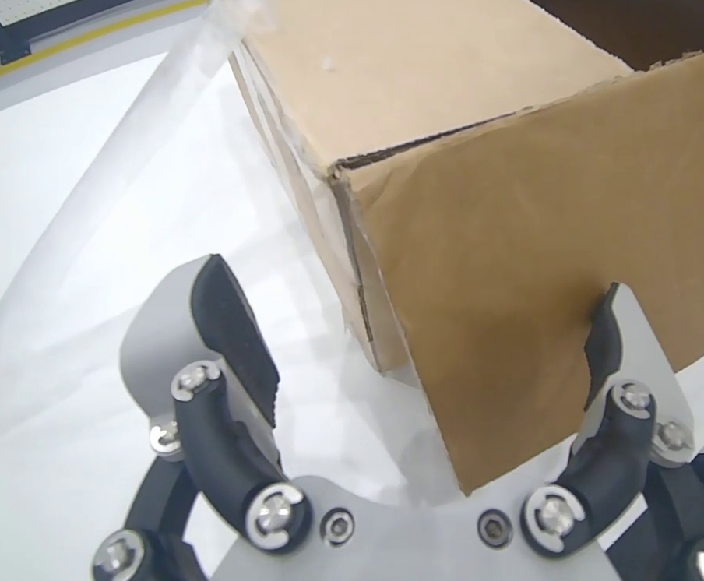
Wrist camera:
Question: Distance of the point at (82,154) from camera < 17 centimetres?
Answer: no

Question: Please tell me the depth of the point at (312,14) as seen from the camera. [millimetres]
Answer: About 137 millimetres from the camera.

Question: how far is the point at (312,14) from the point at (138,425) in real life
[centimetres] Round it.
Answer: Roughly 24 centimetres in a straight line.

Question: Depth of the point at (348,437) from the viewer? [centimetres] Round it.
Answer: The point at (348,437) sits about 22 centimetres away.

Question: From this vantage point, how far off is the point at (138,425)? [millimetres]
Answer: Estimated at 242 millimetres.

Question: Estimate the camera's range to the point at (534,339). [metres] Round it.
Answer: I'd say 0.12 metres.

